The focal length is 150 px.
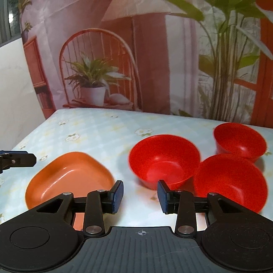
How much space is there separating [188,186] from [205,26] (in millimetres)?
424

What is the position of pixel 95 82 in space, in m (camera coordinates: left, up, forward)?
(0.173, 0.226, 0.616)

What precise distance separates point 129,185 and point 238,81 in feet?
1.384

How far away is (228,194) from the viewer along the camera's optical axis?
21.2 cm

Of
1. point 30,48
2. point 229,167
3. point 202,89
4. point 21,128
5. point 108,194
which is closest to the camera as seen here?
point 108,194

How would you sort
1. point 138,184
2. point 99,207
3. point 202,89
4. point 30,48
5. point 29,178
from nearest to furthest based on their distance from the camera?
point 99,207 < point 138,184 < point 29,178 < point 202,89 < point 30,48

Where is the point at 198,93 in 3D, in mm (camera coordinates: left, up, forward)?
(-199, 142, 468)

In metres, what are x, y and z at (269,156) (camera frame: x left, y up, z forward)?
(-0.309, -0.041, 0.266)

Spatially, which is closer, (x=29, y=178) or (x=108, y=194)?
(x=108, y=194)

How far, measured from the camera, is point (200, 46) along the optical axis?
381mm

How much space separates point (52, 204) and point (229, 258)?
0.283ft

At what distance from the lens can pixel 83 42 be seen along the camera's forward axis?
1.724 feet

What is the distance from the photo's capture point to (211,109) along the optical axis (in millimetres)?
477

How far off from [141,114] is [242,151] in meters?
0.321

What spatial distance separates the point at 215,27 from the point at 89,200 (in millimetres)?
490

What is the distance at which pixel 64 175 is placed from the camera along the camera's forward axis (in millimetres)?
281

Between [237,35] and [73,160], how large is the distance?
1.708ft

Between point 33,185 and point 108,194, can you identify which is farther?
point 33,185

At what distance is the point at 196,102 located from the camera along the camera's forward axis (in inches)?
19.36

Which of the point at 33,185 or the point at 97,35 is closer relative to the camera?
the point at 33,185

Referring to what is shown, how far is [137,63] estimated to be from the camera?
50.0cm

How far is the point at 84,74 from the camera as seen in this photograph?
2.020ft

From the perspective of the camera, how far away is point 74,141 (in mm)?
417
